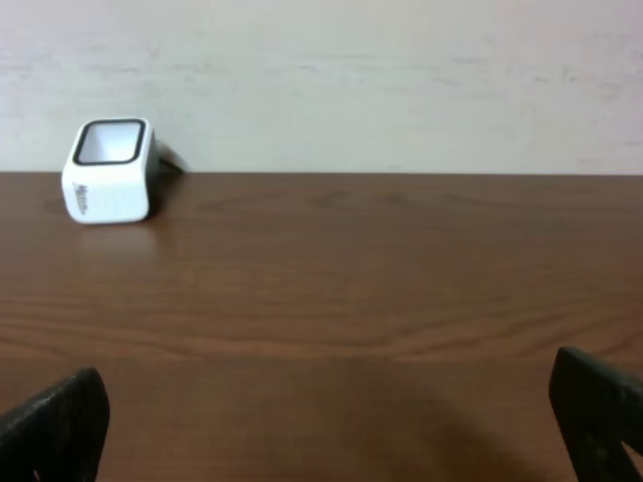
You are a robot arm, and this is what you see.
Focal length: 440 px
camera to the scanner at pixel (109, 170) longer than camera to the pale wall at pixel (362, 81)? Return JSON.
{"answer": false}
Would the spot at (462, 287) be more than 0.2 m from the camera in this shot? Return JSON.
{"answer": true}
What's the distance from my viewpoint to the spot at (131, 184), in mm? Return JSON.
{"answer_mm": 456}
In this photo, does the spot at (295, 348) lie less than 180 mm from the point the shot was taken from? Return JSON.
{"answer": false}
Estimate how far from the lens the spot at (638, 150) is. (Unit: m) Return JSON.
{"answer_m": 0.569}
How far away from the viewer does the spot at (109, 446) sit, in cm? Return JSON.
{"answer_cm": 8.8}
